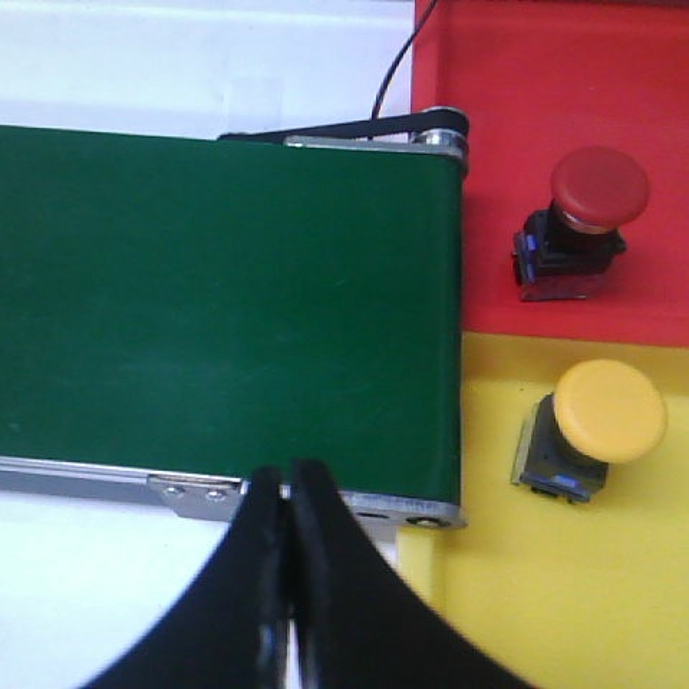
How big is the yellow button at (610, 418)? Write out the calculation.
Real span ≈ 3.6 cm
Edge pixels: (610, 361), (610, 461)
Span in pixels = 461 − 361 = 100 px
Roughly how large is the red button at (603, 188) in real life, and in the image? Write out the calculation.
Real span ≈ 3.7 cm
Edge pixels: (561, 159), (640, 213)
Span in pixels = √((640 − 561)² + (213 − 159)²) = 96 px
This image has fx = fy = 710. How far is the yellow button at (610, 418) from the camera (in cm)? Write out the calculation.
Depth = focal length × real span ÷ span in pixels = 710 × 3.6 ÷ 100 = 25.6 cm
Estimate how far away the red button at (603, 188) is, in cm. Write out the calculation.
Depth = focal length × real span ÷ span in pixels = 710 × 3.7 ÷ 96 = 27.4 cm
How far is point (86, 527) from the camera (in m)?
0.317
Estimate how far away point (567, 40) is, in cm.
41.7
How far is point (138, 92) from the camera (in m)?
0.417
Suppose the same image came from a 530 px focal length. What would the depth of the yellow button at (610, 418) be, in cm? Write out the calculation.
Depth = focal length × real span ÷ span in pixels = 530 × 3.6 ÷ 100 = 19.1 cm
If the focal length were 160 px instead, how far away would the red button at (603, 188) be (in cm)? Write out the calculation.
Depth = focal length × real span ÷ span in pixels = 160 × 3.7 ÷ 96 = 6.2 cm
